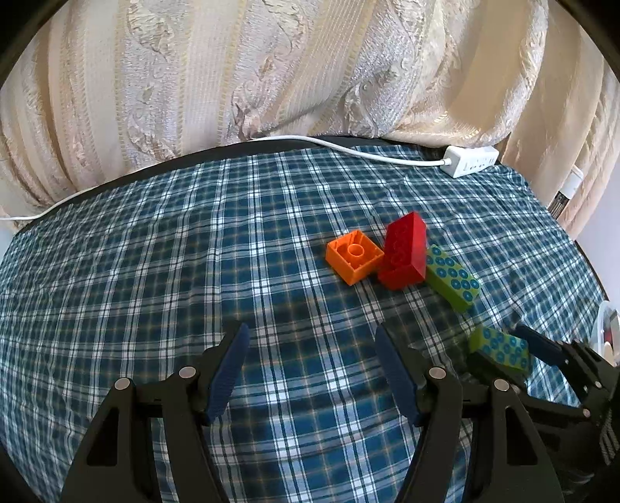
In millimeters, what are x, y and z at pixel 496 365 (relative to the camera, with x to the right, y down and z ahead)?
(116, 65, 104)

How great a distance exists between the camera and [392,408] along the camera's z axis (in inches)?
4.84

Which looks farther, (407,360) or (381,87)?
(381,87)

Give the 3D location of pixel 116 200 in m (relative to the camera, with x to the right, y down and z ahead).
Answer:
(-0.278, -0.089, 0.249)

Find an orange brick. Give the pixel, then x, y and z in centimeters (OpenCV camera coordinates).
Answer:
[355, 261], at (3.3, -0.1, 17.4)

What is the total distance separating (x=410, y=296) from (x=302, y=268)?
0.294ft

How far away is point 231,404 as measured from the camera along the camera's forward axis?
0.12 m

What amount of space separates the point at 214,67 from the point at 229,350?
328mm

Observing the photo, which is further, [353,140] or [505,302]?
[353,140]

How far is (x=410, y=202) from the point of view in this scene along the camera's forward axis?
253mm

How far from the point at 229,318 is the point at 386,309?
0.12 meters

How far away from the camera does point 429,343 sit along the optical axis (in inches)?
5.94

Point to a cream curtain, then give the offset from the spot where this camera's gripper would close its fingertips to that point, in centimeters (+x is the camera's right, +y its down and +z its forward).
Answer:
(271, 69), offset (-5.2, -28.7, 10.3)

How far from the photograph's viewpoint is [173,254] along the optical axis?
19.3 cm

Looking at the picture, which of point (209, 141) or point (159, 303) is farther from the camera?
point (209, 141)

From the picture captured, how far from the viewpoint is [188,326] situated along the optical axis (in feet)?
0.50

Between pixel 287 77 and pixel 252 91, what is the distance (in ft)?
0.17

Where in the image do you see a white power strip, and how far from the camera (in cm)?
[470, 160], 29.2 cm

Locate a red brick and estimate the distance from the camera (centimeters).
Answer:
(405, 252), 16.4 centimeters

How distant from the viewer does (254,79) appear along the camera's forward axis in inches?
9.47

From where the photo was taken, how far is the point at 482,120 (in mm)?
249

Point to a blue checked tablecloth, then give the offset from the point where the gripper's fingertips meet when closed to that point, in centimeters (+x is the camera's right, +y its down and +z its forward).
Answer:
[193, 271], offset (-9.8, -2.7, 5.2)
